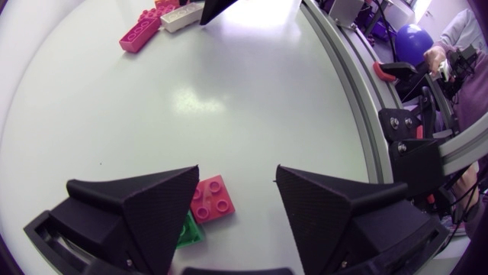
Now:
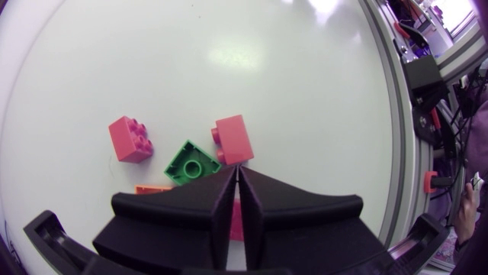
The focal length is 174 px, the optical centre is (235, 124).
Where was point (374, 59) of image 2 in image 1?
[350, 151]
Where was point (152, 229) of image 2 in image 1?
on the gripper
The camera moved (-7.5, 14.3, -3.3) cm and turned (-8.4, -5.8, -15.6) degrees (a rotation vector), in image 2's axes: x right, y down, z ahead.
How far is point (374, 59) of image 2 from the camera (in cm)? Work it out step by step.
Same point in image 1: (350, 151)
Lens distortion: too large to triangulate
Depth by eye ≈ 18.9 cm
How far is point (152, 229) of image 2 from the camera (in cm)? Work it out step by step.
Same point in image 1: it moves with the camera, so can't triangulate
Depth by eye ≈ 4.3 cm
